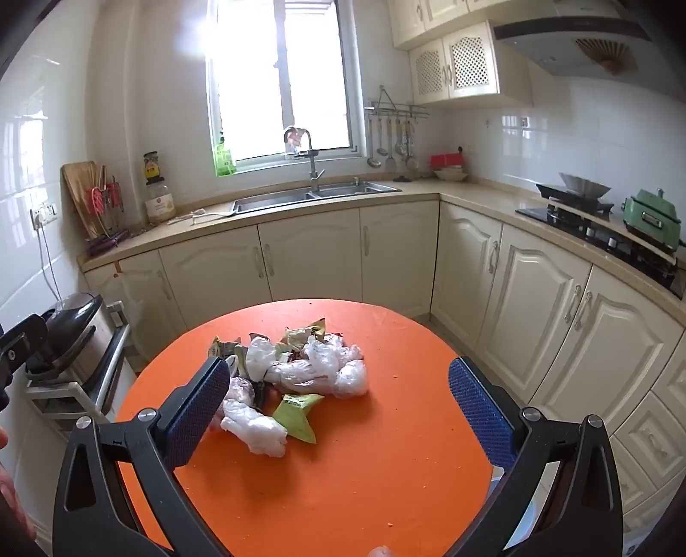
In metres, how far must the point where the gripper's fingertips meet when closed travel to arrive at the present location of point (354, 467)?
0.21

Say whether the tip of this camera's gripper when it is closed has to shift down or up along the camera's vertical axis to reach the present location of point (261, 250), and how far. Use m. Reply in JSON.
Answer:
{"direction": "up", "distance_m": 0.166}

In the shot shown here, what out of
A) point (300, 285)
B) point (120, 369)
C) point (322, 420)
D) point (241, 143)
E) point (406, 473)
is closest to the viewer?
point (406, 473)

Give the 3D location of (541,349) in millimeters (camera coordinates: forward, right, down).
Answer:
(764, 784, 257)

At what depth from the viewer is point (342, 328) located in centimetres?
47.4

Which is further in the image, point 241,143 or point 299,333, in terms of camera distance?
point 241,143

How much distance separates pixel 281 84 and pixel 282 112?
0.20m

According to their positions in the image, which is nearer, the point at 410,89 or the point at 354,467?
the point at 354,467

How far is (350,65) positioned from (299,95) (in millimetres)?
417

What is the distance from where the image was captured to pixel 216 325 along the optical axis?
1.660 feet

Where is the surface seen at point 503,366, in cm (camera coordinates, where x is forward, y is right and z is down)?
(98.0, 75.8, 38.1)

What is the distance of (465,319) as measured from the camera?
47.47 inches

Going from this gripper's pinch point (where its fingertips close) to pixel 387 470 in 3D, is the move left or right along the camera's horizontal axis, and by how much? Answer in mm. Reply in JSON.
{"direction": "right", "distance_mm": 56}

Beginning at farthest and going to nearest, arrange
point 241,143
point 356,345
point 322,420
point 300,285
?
1. point 241,143
2. point 300,285
3. point 356,345
4. point 322,420

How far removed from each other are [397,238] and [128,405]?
118.4cm

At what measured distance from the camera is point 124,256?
82.8cm

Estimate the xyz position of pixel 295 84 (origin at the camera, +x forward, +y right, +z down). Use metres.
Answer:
(1.321, -0.262, -1.264)

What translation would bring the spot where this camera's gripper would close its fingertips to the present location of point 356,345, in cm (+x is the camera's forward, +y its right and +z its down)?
(27.9, 3.0, 6.3)

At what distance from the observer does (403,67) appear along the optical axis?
131.3 centimetres

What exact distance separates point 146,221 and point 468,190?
176.8 cm

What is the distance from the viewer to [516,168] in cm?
116.1

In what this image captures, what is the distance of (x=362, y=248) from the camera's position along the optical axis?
1175mm

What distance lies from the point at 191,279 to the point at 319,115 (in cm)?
126.9

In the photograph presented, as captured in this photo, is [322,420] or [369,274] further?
[369,274]

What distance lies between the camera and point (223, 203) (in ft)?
4.27

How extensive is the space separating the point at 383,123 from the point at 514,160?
85.9 cm

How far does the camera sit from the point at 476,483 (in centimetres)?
19.9
